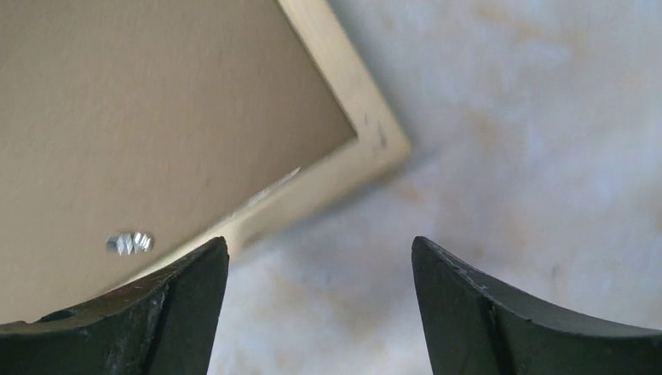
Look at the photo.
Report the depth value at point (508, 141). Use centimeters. 15.2 centimeters.
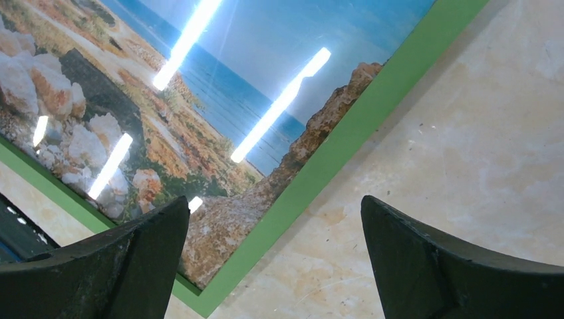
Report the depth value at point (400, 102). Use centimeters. 19.1 centimeters.
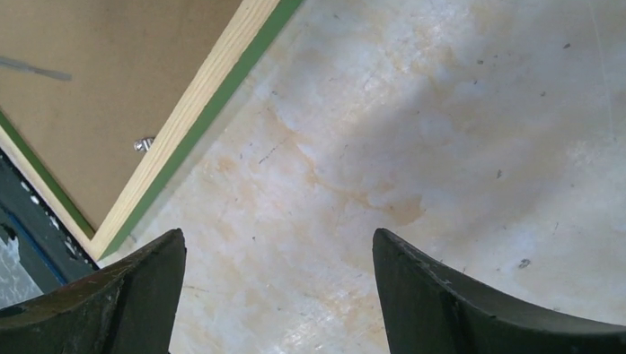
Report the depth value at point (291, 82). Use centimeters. 20.2 centimeters.
